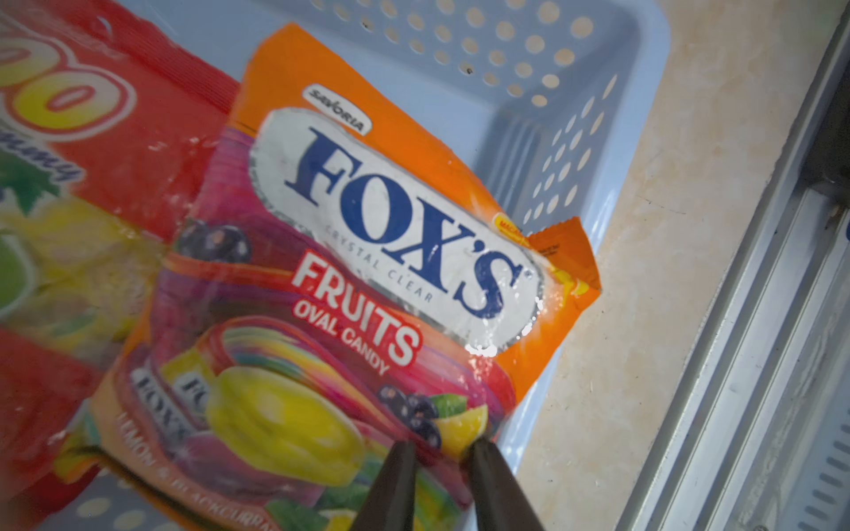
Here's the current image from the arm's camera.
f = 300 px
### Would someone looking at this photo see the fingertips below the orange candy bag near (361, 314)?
yes

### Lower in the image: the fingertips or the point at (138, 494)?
the point at (138, 494)

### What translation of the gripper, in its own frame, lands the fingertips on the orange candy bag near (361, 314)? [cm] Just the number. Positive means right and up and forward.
(-2.1, 4.3, 0.8)

